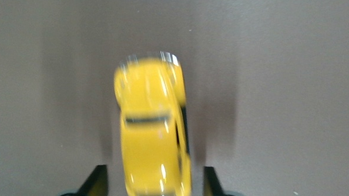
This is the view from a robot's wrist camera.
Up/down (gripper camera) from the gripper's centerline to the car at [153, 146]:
up
